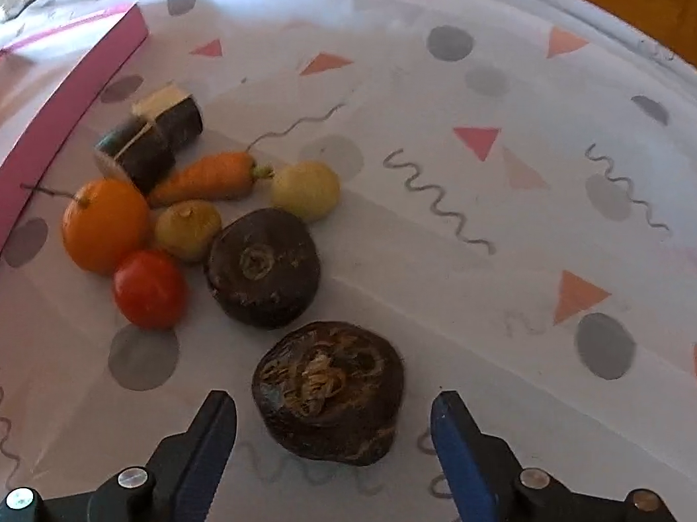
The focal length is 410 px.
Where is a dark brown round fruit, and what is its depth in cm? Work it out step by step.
Location: (262, 265)
Edge pixels: (214, 295), (314, 245)
Apparent size = √((314 − 214)² + (295 − 245)²) = 112 px
Actual size ≈ 4.0 cm
Distance from the camera = focal length × actual size ÷ apparent size = 410 × 4.0 ÷ 112 = 14.6 cm
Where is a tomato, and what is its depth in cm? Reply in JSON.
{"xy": [148, 279], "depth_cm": 13.7}
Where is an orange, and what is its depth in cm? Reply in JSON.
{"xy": [108, 217], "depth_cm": 14.1}
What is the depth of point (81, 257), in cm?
14.5
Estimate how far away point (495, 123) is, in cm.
19.8
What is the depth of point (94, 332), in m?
0.150
